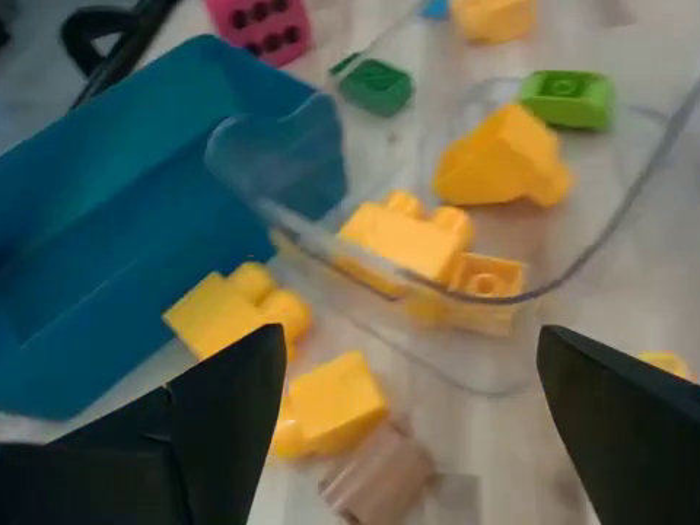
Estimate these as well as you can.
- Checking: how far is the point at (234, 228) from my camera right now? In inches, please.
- Around 10.8 in
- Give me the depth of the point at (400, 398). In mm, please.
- Around 235 mm
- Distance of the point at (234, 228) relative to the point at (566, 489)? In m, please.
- Around 0.211 m
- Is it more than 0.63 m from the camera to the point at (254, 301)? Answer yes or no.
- No
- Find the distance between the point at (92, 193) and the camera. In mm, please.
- Around 391 mm
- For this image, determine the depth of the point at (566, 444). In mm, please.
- Around 92 mm
